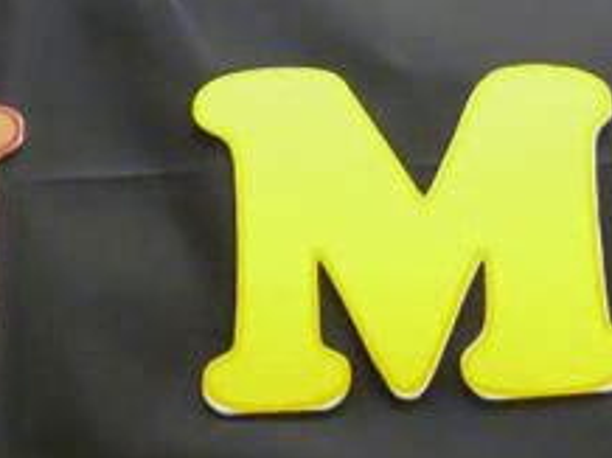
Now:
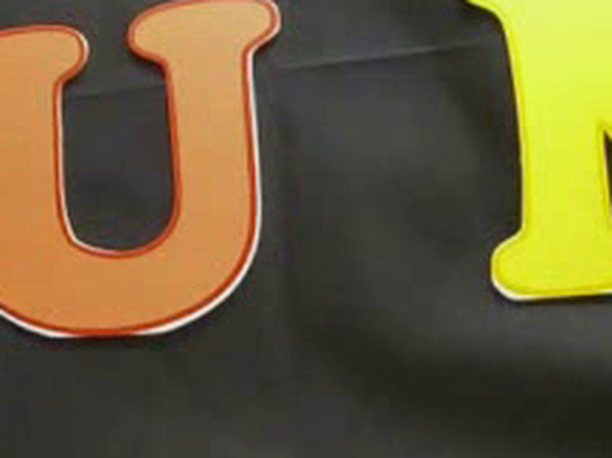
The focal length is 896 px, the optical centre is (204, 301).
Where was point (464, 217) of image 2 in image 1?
[179, 333]
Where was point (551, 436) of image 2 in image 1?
out of view
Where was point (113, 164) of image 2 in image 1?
out of view
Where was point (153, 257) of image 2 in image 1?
out of view
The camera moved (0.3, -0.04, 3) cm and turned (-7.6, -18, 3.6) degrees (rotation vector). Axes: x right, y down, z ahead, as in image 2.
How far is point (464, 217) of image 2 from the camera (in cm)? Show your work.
In image 1: (179, 333)
Lens distortion: too large to triangulate
Depth by eye ≈ 61.8 cm
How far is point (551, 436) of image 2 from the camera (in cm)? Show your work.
In image 1: out of view, so can't triangulate
Depth by eye ≈ 59.3 cm
